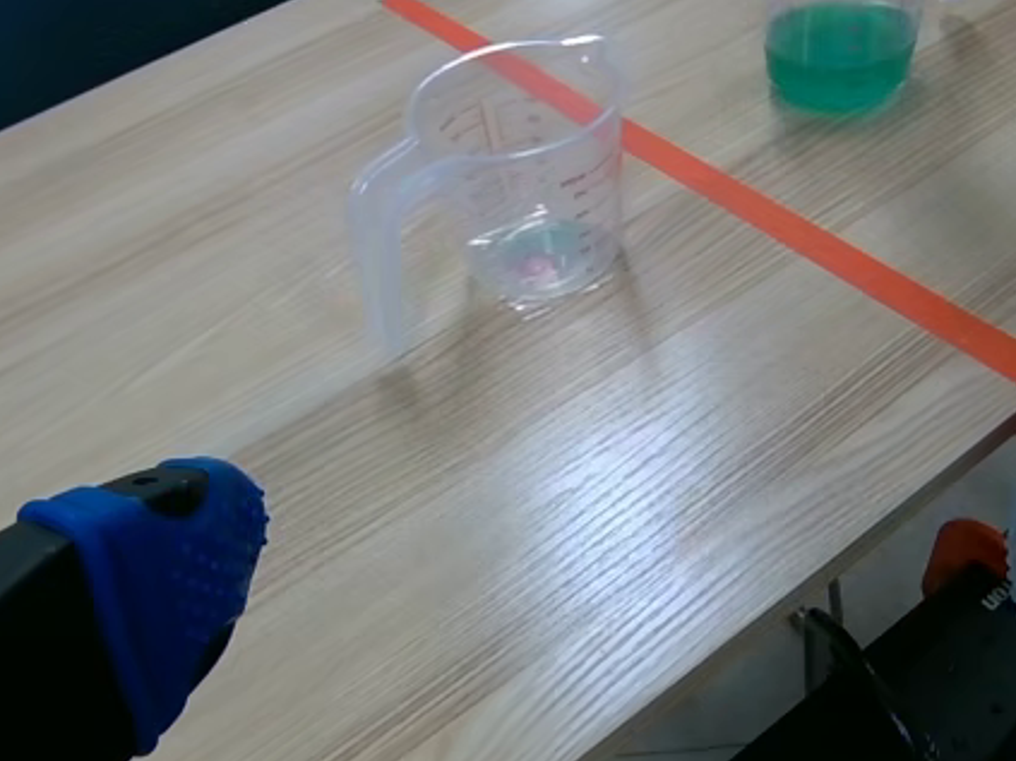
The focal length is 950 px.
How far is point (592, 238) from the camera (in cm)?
41.6
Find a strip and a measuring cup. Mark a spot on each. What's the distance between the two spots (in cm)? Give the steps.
Strip: pixel (942, 318), depth ≈ 39.0 cm
Measuring cup: pixel (524, 178), depth ≈ 37.4 cm
Offset in the image plane ≈ 18.0 cm
Depth offset = 39.0 - 37.4 = 1.6 cm
Straight-line distance = √(offset in the image plane² + depth offset²) = √(18.0² + 1.6²) = 18.1 cm
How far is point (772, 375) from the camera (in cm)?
38.5
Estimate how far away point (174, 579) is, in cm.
8.9
